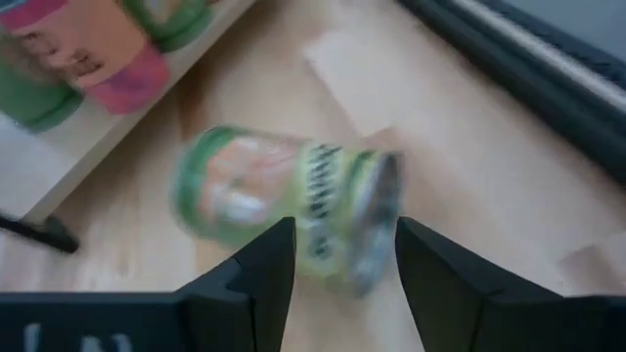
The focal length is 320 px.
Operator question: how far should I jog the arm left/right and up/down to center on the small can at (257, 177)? left: 3.7cm, up: 0.7cm
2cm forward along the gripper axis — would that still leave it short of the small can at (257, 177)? yes
